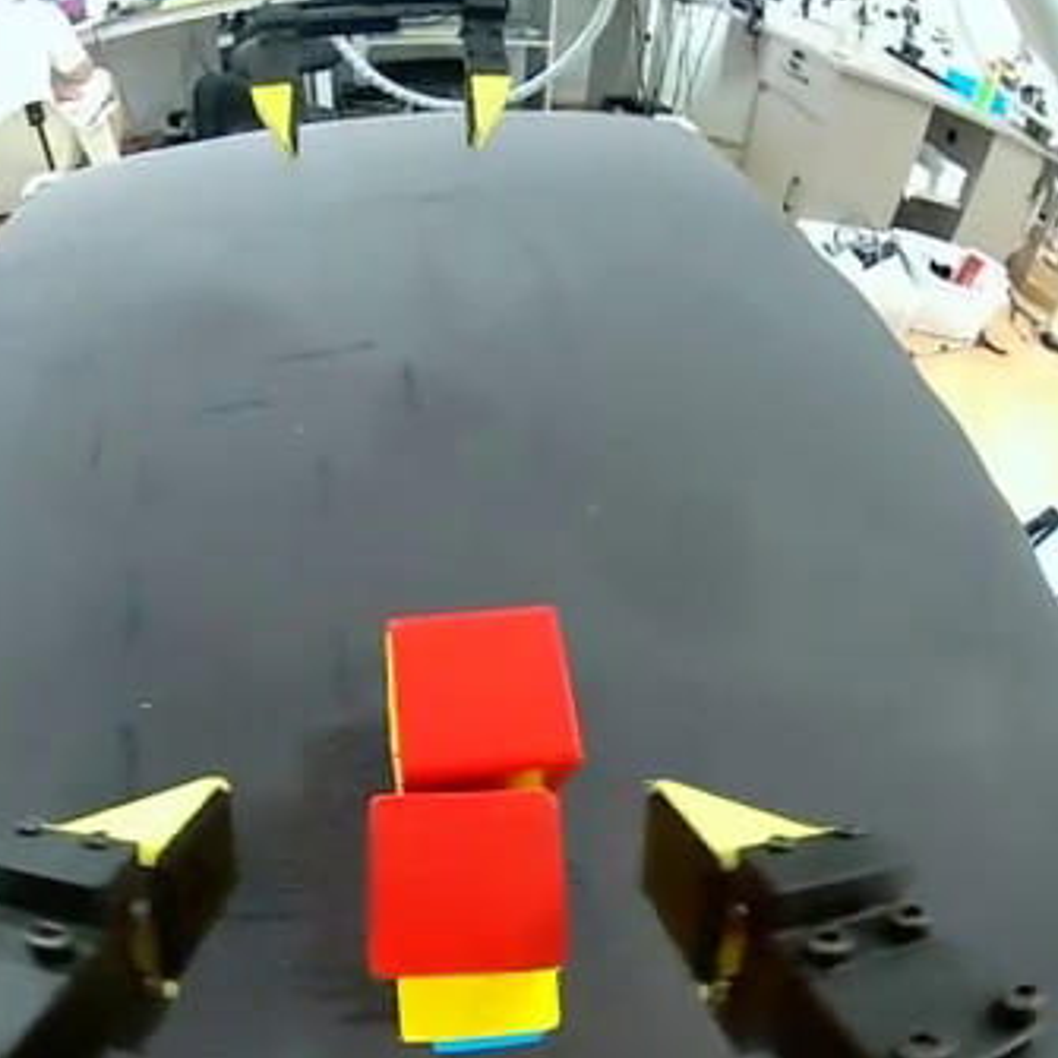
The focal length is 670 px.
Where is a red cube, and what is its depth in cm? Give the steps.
Pixel: (484, 718)
Edge pixels: (388, 710), (574, 694)
Apparent size = sqrt((574 - 388)^2 + (710 - 694)^2) = 187 px
Real size ≈ 3.2 cm
Distance from the camera = focal length * real size / apparent size = 670 * 3.2 / 187 = 11.5 cm
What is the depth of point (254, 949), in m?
0.183
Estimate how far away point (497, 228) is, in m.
0.415
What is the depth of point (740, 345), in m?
0.351
